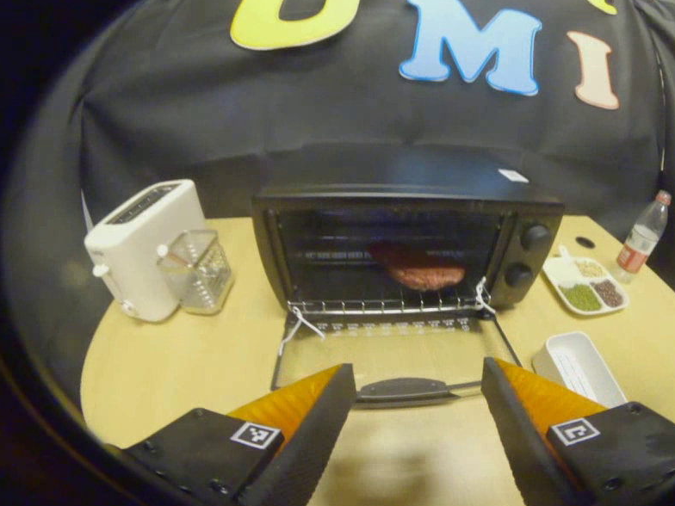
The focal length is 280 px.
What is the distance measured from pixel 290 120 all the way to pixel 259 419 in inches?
23.62

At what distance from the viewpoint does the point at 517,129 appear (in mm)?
500

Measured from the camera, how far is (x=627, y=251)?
292 millimetres

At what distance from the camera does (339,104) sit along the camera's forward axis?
0.514m

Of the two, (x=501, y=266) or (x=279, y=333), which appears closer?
(x=501, y=266)

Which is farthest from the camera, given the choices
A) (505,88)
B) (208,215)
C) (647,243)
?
(208,215)

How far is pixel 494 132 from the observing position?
51.7 cm

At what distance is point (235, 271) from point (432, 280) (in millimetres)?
349

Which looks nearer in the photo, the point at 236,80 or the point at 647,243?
the point at 647,243

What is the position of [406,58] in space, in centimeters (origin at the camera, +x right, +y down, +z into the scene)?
(11.2, -47.5, 43.8)

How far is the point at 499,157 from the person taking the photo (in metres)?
0.552

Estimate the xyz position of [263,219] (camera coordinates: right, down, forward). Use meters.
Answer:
(-0.078, -0.037, 0.276)

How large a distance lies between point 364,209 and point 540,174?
2.022ft

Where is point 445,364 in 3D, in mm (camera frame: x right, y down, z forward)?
(121, 155, 287)

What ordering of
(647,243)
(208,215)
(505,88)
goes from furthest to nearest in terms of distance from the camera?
(208,215) → (505,88) → (647,243)

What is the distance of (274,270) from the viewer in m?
0.328

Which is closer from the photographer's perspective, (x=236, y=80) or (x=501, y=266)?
(x=501, y=266)

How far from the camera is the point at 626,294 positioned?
269 mm

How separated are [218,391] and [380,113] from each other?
63.3 cm

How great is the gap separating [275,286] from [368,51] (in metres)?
0.547

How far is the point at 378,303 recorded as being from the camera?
1.187 feet

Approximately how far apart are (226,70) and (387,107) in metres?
0.395

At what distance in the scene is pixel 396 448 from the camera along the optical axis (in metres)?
0.206
